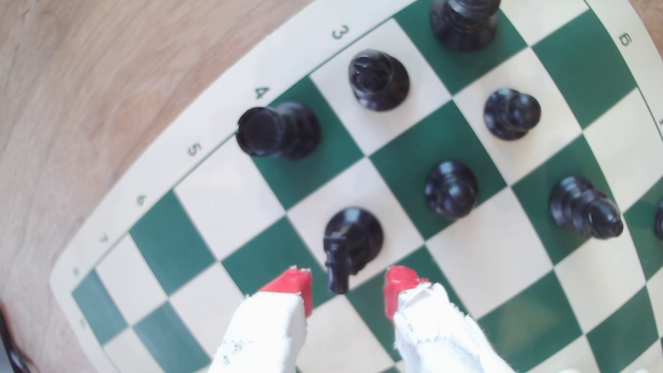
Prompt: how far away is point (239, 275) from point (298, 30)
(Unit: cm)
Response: About 10.1 cm.

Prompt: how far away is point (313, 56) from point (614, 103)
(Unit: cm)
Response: About 12.1 cm.

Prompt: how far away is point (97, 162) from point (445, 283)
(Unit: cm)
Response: About 17.1 cm.

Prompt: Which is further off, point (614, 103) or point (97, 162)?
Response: Point (97, 162) is further away.

